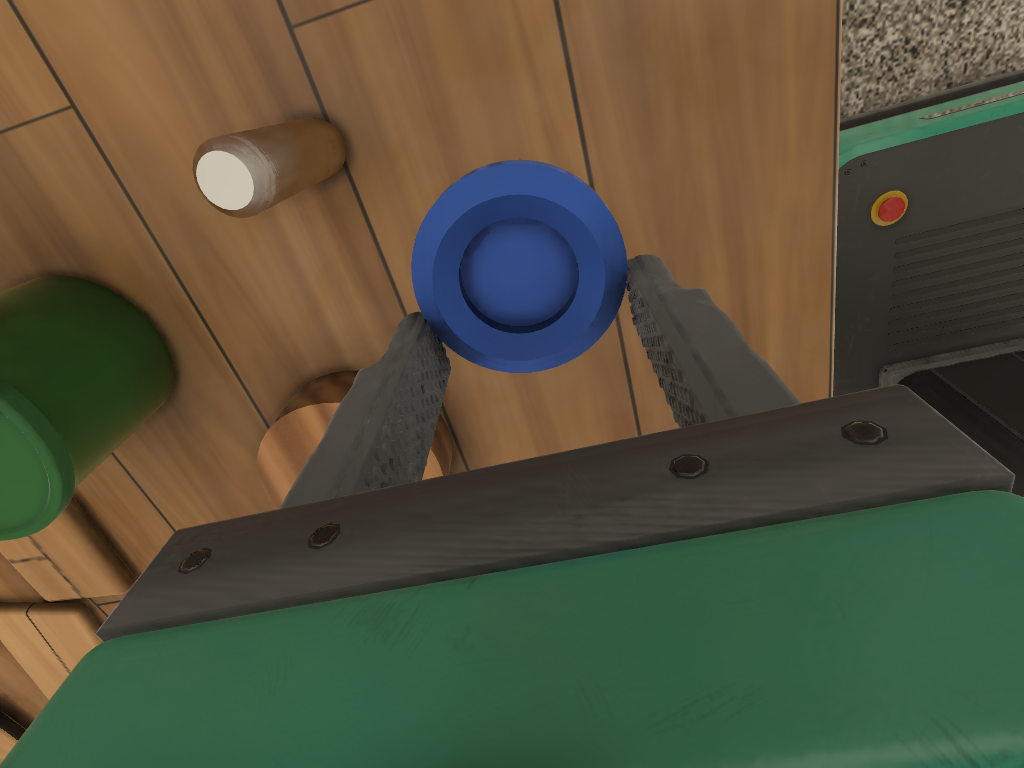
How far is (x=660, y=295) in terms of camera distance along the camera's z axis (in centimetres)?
13.9

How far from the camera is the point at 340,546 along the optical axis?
0.072 meters

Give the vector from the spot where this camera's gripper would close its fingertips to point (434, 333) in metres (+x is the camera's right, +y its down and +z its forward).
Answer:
(-0.034, 0.006, -0.001)

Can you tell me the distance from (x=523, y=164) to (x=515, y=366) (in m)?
0.064

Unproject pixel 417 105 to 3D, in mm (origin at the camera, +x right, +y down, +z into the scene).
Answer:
(-46, -136, 260)

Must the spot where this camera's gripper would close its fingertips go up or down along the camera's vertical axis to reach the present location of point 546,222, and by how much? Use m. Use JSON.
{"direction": "up", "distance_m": 0.025}

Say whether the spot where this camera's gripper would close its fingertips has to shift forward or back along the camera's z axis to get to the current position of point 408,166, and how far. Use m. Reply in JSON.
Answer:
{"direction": "forward", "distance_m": 0.091}

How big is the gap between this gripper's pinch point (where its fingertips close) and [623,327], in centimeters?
14.5

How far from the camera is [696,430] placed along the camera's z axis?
73mm

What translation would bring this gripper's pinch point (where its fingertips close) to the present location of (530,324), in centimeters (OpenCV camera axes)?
(-0.1, 0.3, -0.1)

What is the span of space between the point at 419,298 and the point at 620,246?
0.213 ft

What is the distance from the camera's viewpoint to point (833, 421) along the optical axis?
0.221 feet

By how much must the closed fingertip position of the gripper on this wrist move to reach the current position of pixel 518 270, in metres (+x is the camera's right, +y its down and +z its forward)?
(-0.005, -0.014, -0.010)

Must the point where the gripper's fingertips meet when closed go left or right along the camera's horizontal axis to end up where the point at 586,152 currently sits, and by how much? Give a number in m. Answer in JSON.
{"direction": "right", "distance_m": 0.030}

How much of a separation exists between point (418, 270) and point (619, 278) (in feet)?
0.205

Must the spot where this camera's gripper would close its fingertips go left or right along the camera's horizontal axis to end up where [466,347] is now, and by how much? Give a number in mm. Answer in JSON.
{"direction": "left", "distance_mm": 22}

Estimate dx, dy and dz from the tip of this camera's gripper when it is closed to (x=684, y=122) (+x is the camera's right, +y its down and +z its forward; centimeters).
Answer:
(7.7, -10.4, 7.6)

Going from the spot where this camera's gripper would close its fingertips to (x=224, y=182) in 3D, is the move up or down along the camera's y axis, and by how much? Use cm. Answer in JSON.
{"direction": "up", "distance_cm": 4.9}

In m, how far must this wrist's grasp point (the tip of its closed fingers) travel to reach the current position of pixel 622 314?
0.141

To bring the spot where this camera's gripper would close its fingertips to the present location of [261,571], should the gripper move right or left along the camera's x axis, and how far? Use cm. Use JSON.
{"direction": "left", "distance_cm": 4.1}
